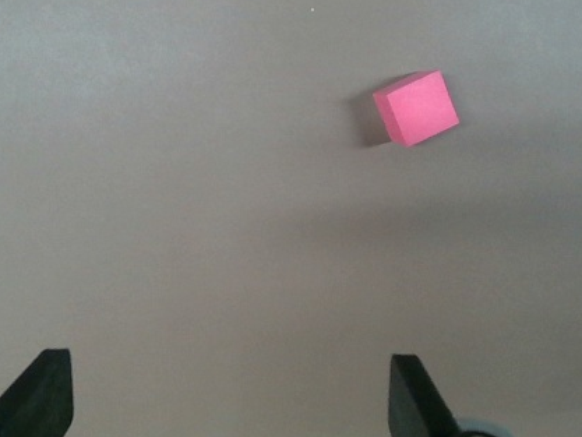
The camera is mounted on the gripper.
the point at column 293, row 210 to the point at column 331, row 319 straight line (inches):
5.6
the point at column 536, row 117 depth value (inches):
24.5
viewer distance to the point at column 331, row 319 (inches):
26.1
